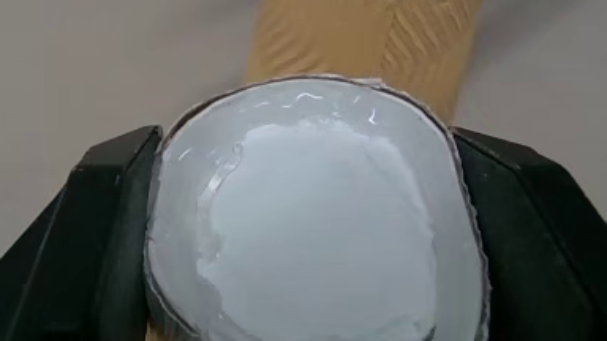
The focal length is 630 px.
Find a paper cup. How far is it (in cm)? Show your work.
Location: (315, 266)
Opposite edges: (147, 275), (485, 282)
Span in pixels = √((485 - 147)² + (282 - 275)²) = 338 px
Actual span ≈ 4.2 cm
Distance from the camera = focal length × actual span / span in pixels = 630 × 4.2 / 338 = 7.8 cm
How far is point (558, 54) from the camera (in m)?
0.237
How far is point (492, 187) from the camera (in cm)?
8.3
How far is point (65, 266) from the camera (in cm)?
6.5
